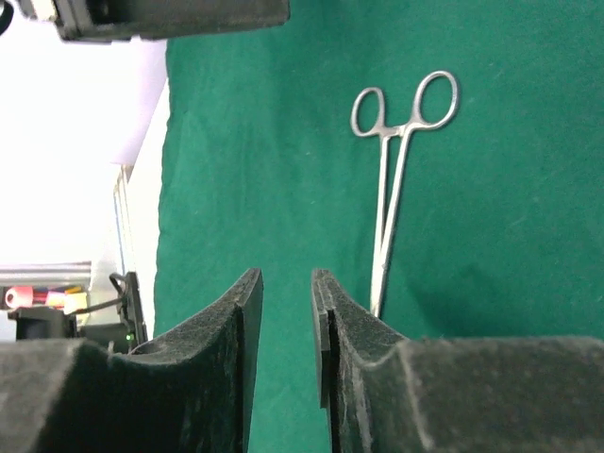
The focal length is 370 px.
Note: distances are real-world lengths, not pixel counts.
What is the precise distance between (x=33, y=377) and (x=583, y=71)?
160mm

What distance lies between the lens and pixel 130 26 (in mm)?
144

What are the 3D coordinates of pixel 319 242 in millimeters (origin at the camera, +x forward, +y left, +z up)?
(218, -9, -8)

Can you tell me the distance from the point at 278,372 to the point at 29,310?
0.339 m

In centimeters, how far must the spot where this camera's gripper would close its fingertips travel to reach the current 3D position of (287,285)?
9.1

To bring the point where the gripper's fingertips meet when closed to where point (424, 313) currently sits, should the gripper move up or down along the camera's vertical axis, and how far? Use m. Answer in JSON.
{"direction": "down", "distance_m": 0.019}

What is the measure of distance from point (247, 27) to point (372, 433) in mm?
165

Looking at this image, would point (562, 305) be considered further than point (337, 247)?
No

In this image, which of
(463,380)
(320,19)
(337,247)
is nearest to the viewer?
(463,380)

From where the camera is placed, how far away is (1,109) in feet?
1.532

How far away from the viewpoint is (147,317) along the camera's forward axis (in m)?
0.472

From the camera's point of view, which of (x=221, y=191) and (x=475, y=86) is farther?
(x=221, y=191)

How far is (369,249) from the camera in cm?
18.8

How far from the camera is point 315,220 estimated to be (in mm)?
222

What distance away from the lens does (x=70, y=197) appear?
2.046 feet

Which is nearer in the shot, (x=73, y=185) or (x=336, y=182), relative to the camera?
(x=336, y=182)

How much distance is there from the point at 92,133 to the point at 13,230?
0.268 metres

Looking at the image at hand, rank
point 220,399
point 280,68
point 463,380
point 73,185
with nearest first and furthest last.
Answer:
point 463,380 → point 220,399 → point 280,68 → point 73,185

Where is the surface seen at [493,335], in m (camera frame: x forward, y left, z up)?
(0.138, -0.071, -0.040)

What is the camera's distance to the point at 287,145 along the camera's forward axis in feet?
0.811

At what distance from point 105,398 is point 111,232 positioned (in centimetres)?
68.9

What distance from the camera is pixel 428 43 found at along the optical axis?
16.8 cm

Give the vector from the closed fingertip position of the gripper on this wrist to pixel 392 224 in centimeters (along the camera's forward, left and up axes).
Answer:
(2.7, -4.9, 2.0)

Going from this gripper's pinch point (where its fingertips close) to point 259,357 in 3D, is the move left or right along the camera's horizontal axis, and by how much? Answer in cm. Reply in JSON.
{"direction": "left", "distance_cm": 2.4}

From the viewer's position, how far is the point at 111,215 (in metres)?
0.655

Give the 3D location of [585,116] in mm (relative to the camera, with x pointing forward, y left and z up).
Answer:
(120, -92, 36)
